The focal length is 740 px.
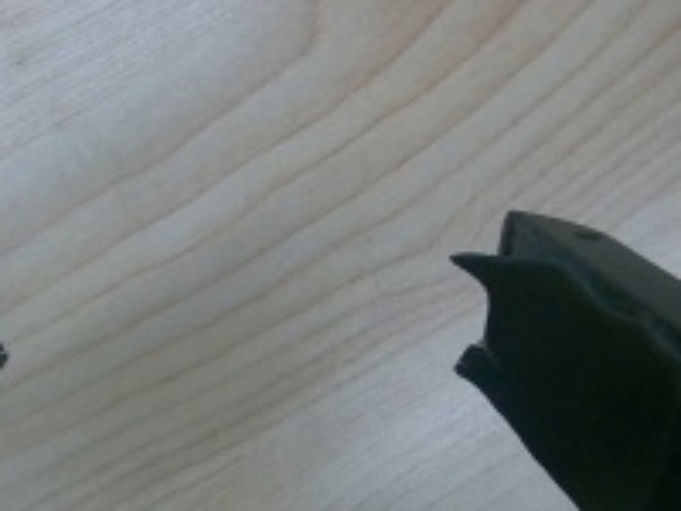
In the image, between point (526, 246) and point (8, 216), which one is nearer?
point (526, 246)

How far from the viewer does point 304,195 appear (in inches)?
6.83

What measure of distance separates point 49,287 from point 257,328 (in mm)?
48

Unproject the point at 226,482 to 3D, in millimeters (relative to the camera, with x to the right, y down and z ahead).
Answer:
(-26, 51, 162)

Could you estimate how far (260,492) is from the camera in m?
0.16

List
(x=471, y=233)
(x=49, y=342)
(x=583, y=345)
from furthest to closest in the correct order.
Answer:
1. (x=471, y=233)
2. (x=49, y=342)
3. (x=583, y=345)

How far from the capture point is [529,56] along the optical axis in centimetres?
18.9

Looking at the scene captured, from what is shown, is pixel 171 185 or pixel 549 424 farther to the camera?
pixel 171 185

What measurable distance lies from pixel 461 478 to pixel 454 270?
0.154ft

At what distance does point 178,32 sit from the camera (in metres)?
0.17

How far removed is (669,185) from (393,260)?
68 millimetres

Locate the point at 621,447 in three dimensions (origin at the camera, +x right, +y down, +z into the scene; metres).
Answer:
(0.030, 0.021, 0.088)

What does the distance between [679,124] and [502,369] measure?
0.363 feet

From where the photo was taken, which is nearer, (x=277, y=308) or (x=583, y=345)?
(x=583, y=345)

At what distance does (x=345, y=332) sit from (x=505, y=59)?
0.248 ft

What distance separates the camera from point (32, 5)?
0.17 meters

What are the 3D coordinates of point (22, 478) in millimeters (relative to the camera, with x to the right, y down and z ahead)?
(-70, 50, 153)

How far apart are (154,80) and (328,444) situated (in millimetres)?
93

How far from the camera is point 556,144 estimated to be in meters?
0.19

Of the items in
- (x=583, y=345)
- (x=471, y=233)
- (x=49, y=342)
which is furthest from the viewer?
(x=471, y=233)

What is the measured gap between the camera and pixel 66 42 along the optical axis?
166mm

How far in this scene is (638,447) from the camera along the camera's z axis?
8.5 centimetres

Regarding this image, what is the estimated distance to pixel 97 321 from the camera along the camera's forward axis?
0.526 ft
